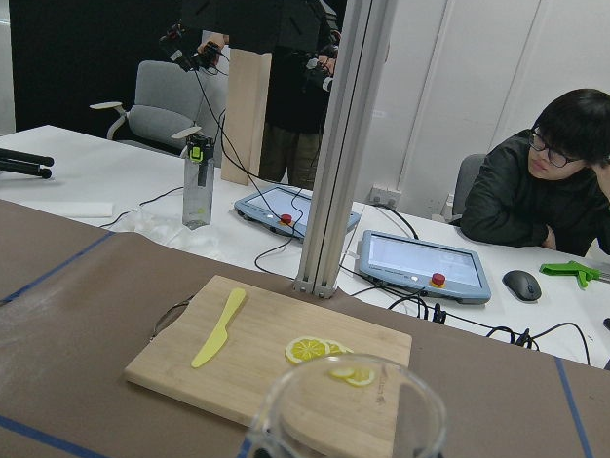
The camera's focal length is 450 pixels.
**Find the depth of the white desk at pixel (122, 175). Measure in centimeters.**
134.7 centimeters

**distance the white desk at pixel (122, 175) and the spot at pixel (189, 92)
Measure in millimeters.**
1227 millimeters

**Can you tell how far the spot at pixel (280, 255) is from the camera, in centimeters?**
106.5 centimeters

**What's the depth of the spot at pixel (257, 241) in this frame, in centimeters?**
111.5 centimeters

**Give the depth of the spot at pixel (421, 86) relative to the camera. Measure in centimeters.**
239.7 centimeters

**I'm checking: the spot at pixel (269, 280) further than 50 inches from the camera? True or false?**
false

